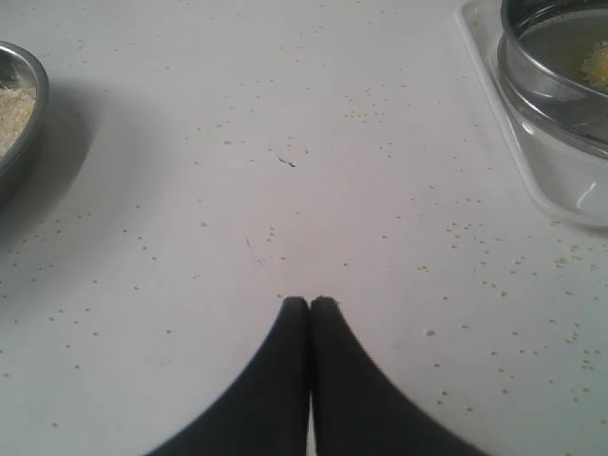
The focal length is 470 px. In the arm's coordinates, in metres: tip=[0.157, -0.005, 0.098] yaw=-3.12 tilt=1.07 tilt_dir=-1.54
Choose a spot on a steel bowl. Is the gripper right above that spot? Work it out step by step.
Steel bowl: pixel (22, 70)
Spot straight below the gripper: (312, 450)
Error right in the image ~ -0.219 m
Error up in the image ~ 0.264 m
Image right, in the arm's axes = (cos(yaw), sin(yaw)) = (cos(-3.12), sin(-3.12)) = (-1.000, -0.022)
Image up, in the arm's axes = (-sin(yaw), cos(yaw)) = (0.022, -1.000)
Move = error right * image right + error up * image up = -0.219 * (-1.000, -0.022) + 0.264 * (0.022, -1.000) = (0.225, -0.259) m
New position = tip + move = (0.157, -0.005) + (0.225, -0.259) = (0.382, -0.264) m
Length of the move = sqrt(0.225**2 + (-0.259)**2) = 0.343 m
Lined up (within 0.02 m)? 0.343 >= 0.02, so no
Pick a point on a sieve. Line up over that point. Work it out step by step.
Sieve: pixel (549, 37)
Spot straight below the gripper: (312, 450)
Error right in the image ~ 0.202 m
Error up in the image ~ 0.308 m
Image right, in the arm's axes = (cos(yaw), sin(yaw)) = (cos(-3.12), sin(-3.12)) = (-1.000, -0.022)
Image up, in the arm's axes = (-sin(yaw), cos(yaw)) = (0.022, -1.000)
Move = error right * image right + error up * image up = 0.202 * (-1.000, -0.022) + 0.308 * (0.022, -1.000) = (-0.195, -0.312) m
New position = tip + move = (0.157, -0.005) + (-0.195, -0.312) = (-0.038, -0.317) m
Length of the move = sqrt((-0.195)**2 + (-0.312)**2) = 0.368 m
Lined up before moving (within 0.02 m)? 0.368 >= 0.02, so no
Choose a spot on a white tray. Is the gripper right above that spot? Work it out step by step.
White tray: pixel (564, 178)
Spot straight below the gripper: (312, 450)
Error right in the image ~ 0.162 m
Error up in the image ~ 0.155 m
Image right, in the arm's axes = (cos(yaw), sin(yaw)) = (cos(-3.12), sin(-3.12)) = (-1.000, -0.022)
Image up, in the arm's axes = (-sin(yaw), cos(yaw)) = (0.022, -1.000)
Move = error right * image right + error up * image up = 0.162 * (-1.000, -0.022) + 0.155 * (0.022, -1.000) = (-0.159, -0.159) m
New position = tip + move = (0.157, -0.005) + (-0.159, -0.159) = (-0.002, -0.164) m
Length of the move = sqrt((-0.159)**2 + (-0.159)**2) = 0.225 m
Lined up (within 0.02 m)? 0.225 >= 0.02, so no
